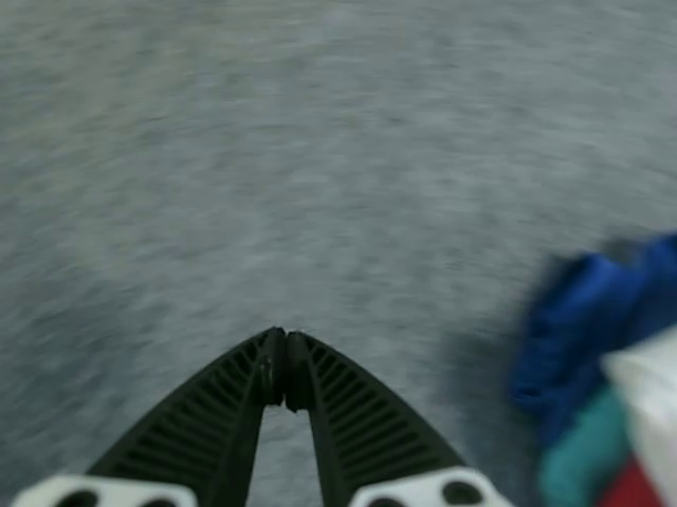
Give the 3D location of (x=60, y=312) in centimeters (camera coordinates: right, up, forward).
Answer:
(-15.4, -3.6, 27.4)

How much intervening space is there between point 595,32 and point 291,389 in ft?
0.979

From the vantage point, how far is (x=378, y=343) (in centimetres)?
26.2

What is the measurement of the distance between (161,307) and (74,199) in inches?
3.44

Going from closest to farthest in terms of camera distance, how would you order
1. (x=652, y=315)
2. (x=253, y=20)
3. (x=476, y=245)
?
(x=652, y=315)
(x=476, y=245)
(x=253, y=20)

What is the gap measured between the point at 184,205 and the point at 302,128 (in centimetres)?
8.4

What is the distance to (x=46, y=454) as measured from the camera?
256 millimetres

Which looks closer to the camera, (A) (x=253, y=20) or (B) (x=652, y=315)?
(B) (x=652, y=315)

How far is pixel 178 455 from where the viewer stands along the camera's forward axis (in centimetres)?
8.4

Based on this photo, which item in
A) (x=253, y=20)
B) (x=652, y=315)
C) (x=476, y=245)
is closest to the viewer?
(x=652, y=315)

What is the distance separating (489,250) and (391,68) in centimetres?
12.8

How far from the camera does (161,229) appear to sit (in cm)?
28.1

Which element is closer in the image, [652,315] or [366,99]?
[652,315]

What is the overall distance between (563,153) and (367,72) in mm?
126

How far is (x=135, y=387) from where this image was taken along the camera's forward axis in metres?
0.261

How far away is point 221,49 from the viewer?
1.005ft

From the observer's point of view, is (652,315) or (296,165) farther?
(296,165)

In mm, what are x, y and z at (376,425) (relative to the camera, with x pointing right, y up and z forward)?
(8, -33, 91)

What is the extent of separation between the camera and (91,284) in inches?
10.89

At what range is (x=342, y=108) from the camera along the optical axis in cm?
29.5

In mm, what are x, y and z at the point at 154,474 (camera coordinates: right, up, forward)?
(-29, -37, 79)

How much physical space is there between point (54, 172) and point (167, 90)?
8.5 cm

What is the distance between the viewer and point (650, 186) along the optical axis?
0.274m
